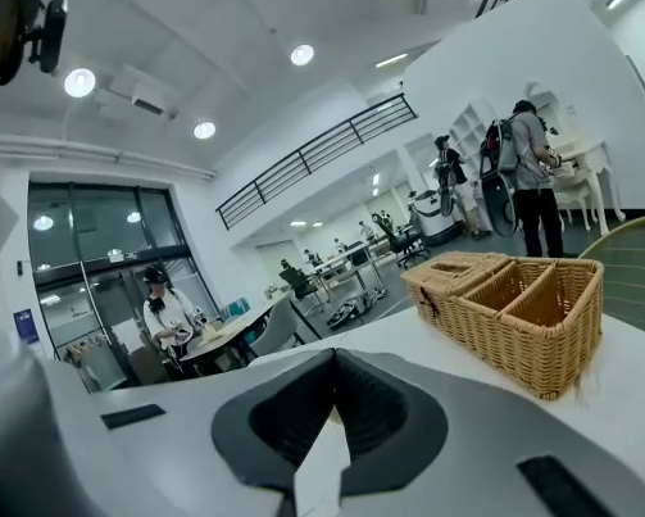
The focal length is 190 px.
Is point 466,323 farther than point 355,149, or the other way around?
point 355,149

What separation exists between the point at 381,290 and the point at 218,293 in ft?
13.37

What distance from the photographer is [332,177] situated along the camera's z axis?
4556 mm

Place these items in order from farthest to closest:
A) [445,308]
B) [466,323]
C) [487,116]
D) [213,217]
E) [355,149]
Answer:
[213,217]
[355,149]
[487,116]
[445,308]
[466,323]

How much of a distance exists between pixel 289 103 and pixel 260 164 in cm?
192.9

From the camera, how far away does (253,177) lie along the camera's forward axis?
521.4 cm

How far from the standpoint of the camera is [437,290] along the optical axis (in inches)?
9.81

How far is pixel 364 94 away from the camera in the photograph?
17.024 ft

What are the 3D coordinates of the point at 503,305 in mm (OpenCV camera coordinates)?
(265, 72, 214)

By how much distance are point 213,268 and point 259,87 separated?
204.67 inches

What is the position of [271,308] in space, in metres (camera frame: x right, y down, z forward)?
(-0.451, 0.437, 1.653)

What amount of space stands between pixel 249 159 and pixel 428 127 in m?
4.84

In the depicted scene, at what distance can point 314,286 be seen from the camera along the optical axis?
3597mm

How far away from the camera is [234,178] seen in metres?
5.41

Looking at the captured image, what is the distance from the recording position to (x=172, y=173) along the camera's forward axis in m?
4.52

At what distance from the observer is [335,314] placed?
99.98 inches

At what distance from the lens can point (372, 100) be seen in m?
5.51

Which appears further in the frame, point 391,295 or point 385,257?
point 385,257

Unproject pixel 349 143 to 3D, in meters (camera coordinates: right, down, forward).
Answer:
(0.643, -2.919, 4.422)

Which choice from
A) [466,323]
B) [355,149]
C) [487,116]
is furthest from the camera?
[355,149]

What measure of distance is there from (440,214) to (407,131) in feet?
7.58

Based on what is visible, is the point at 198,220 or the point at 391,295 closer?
the point at 391,295

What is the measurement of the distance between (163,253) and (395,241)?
16.450 ft
